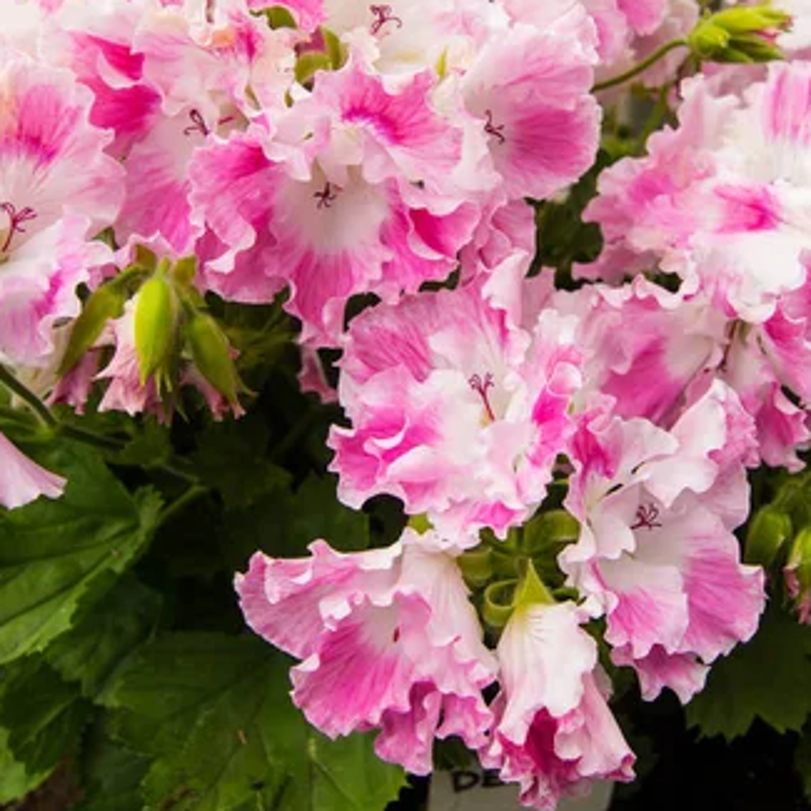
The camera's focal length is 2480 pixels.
### Looking at this photo, what's the depth of the pink geranium flower near x=667, y=540?
1) 56 cm
2) 28 cm
1) 56 cm

### Now find how far the pink geranium flower near x=667, y=540 is from the green leaf near x=243, y=742.
1) 51 cm
2) 27 cm
3) 8 cm
4) 14 cm
4) 14 cm

### between the spot at x=410, y=709 and the plant label tag which is further from camera
1) the plant label tag
2) the spot at x=410, y=709
1) the plant label tag

### Depth of the green leaf near x=243, y=742 from the viewer?
1) 134 cm
2) 64 cm
2) 64 cm

### what is distance of the spot at x=345, y=660 to the camera
1) 98 cm
2) 56 cm
3) 32 cm
4) 18 cm
2) 56 cm

### need distance the spot at x=587, y=597 to the plant label tag near x=500, y=807
1) 11 cm
2) 18 cm
3) 43 cm
4) 27 cm
2) 18 cm

### Quick one: depth of the spot at x=587, y=597?
1) 88 cm
2) 54 cm
2) 54 cm

### Can you tell if the spot at x=502, y=383 is more than 24 cm away from the camera?
1) Yes
2) No
1) Yes

